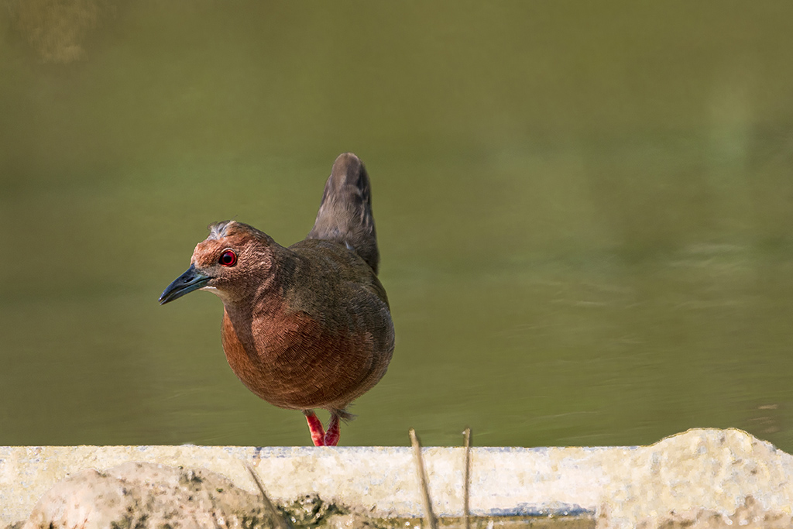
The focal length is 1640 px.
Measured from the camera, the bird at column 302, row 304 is 65.4 centimeters away.
